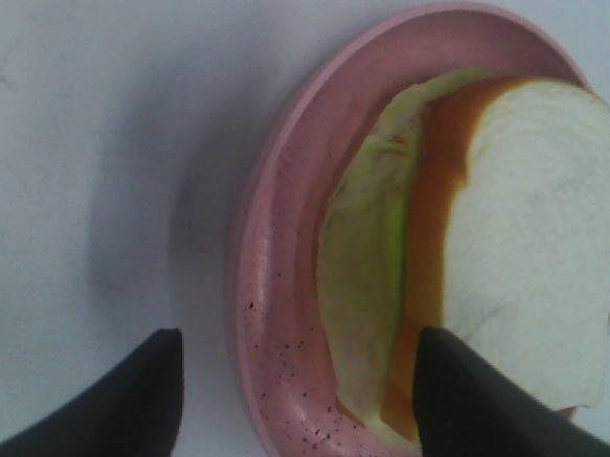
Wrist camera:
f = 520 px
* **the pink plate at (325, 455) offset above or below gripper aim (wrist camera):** down: 0.092m
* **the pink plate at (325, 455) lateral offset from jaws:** right: 0.012m
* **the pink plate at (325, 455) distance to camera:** 0.217m
